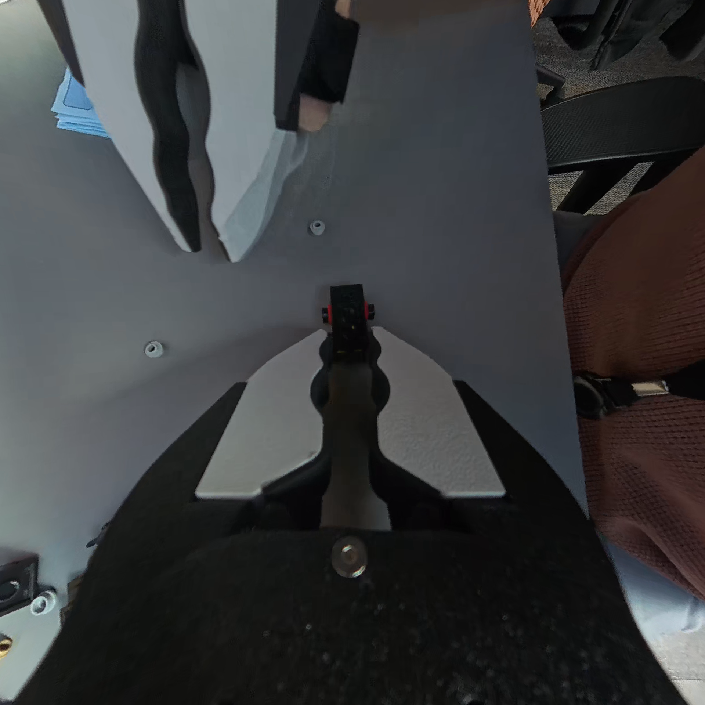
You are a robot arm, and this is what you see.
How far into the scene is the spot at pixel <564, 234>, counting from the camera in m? 0.295
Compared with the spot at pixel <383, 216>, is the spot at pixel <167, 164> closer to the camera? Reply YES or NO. YES
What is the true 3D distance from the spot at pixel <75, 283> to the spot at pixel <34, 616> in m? 0.146
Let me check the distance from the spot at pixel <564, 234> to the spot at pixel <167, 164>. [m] 0.339
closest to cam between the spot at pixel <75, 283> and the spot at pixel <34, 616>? spot at pixel <34, 616>
